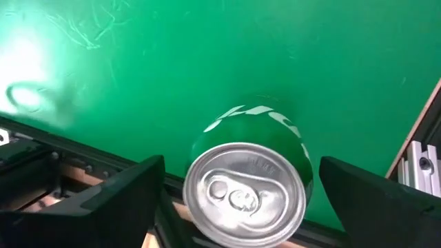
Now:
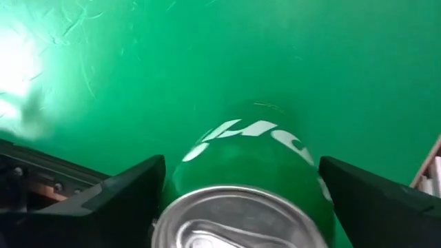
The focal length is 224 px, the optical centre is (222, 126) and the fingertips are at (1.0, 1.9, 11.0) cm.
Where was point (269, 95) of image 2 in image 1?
[268, 89]
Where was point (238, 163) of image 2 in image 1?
[242, 129]
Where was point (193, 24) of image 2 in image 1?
[205, 29]
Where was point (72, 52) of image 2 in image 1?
[101, 53]
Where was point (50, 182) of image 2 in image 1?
[82, 165]
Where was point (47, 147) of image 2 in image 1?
[76, 135]
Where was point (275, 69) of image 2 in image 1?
[274, 68]
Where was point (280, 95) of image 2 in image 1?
[277, 89]
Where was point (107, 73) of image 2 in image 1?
[130, 70]
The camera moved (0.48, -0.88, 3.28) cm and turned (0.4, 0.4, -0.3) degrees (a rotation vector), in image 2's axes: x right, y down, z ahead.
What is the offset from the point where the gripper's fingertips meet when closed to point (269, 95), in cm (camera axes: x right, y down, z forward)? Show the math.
Same point in image 1: (268, 89)
Lens distortion: small
With the camera's turn undone = (268, 89) rotated by (-0.4, -0.4, 0.3) degrees = (267, 91)
Shift in y = 91 - 95 = -4 px, too small to triangulate
Depth: about 16.6 cm
Right of the camera = (x - centre x) * depth / focal length = (269 - 222) * 16.6 / 224 = 3.5 cm
Down from the camera = (y - centre y) * depth / focal length = (95 - 126) * 16.6 / 224 = -2.3 cm
Offset = (right, down, depth) - fingertips = (3.5, -2.3, 16.6) - (1.0, 1.9, 11.0) = (2.5, -4.2, 5.6) cm
Would closing now pinch that exact spot? no
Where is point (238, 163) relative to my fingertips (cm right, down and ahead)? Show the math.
Same point in image 1: (242, 129)
Lens distortion: small
With the camera's turn undone = (242, 129) rotated by (-0.4, -0.4, 0.3) degrees = (240, 131)
Shift in y = 131 - 163 = -32 px
Pixels from centre = 131 - 126 = 5 px
Depth = (focal length * move down - pixels from centre * move ahead) / shift = (224 * (-0.88) - 5 * 3.28) / (-32) = (-197.12 - 16.4) / (-32) = -213.52 / (-32) = 6.7 cm
Right of the camera = (x - centre x) * depth / focal length = (238 - 222) * 6.7 / 224 = 0.5 cm
Down from the camera = (y - centre y) * depth / focal length = (163 - 126) * 6.7 / 224 = 1.1 cm
Offset = (right, down, depth) - fingertips = (0.5, 1.1, 6.7) - (1.0, 1.9, 11.0) = (-0.5, -0.8, -4.3) cm
Would closing now pinch that exact spot? no
